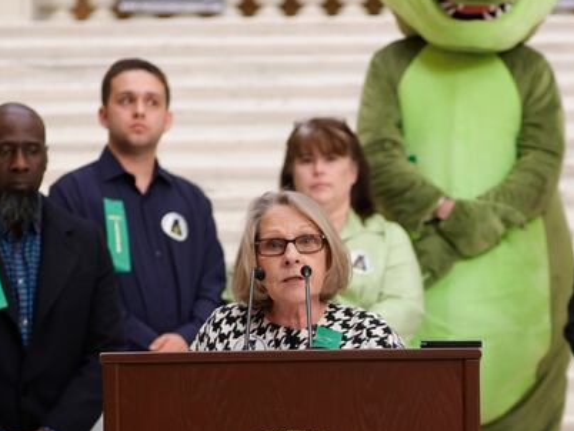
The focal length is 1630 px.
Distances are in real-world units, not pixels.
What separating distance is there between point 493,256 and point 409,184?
0.99 ft

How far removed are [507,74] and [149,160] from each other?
1031mm

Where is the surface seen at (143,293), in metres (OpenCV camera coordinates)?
(-0.38, 0.20, 4.28)

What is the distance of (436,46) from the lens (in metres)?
4.62

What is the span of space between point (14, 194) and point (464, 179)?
131cm

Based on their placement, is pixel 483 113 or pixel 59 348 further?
pixel 483 113

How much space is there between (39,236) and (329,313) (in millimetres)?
979

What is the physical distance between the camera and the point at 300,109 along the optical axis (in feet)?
24.1

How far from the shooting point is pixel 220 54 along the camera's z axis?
799 cm

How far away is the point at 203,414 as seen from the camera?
2.48 meters

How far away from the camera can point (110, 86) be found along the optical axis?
445 cm

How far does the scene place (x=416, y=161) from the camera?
454 centimetres

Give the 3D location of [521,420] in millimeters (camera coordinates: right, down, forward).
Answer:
(635, 554, 4408)

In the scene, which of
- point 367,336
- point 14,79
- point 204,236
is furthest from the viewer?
point 14,79

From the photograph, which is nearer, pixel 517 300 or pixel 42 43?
pixel 517 300

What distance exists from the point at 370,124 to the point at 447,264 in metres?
0.46

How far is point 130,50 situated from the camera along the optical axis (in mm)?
7960

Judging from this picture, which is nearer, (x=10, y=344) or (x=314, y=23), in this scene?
(x=10, y=344)

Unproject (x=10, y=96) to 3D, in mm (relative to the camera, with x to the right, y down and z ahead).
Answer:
(-1277, -551, 7533)

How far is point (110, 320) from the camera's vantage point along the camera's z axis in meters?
3.88

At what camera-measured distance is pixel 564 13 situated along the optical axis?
9.32 meters

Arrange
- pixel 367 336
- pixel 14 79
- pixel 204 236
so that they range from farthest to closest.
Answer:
pixel 14 79 > pixel 204 236 > pixel 367 336

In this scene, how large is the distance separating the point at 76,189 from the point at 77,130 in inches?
115
